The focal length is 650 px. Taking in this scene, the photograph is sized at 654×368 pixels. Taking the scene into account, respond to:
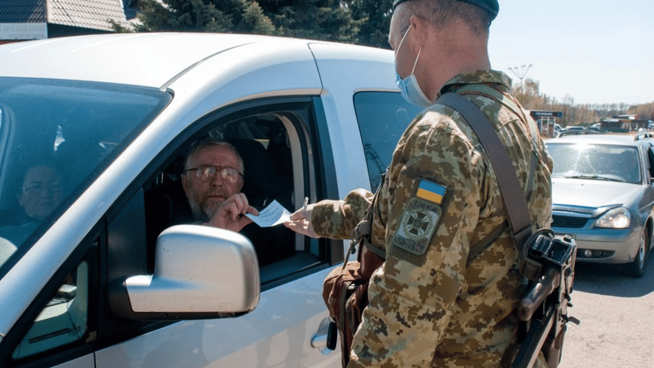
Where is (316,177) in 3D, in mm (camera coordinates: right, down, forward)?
(-41, -25, 2531)

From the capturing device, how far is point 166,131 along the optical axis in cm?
183

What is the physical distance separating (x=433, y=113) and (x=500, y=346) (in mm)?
631

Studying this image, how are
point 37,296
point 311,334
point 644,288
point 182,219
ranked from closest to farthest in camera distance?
point 37,296 → point 311,334 → point 182,219 → point 644,288

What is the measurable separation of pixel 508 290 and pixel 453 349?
21 cm

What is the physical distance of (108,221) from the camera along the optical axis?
164 centimetres

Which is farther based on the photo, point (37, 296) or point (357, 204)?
point (357, 204)

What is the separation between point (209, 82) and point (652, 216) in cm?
789

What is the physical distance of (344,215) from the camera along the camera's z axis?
2247mm

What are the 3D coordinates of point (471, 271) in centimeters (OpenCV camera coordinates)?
(36, 22, 162)

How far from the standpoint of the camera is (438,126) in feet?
5.03

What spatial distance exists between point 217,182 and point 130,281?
3.80ft

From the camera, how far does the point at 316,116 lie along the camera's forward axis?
8.09ft

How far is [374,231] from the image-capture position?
5.70 ft

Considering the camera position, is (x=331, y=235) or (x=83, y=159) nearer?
(x=83, y=159)

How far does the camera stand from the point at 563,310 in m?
1.89

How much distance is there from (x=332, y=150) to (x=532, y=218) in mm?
983

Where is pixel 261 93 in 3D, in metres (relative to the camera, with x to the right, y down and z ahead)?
(-0.22, -0.31, 2.20)

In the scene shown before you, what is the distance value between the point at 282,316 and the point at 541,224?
2.94 feet

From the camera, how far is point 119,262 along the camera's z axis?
5.56 ft

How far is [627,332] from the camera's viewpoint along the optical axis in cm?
619

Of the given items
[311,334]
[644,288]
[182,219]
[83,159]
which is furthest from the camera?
[644,288]

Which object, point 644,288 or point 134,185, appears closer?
point 134,185
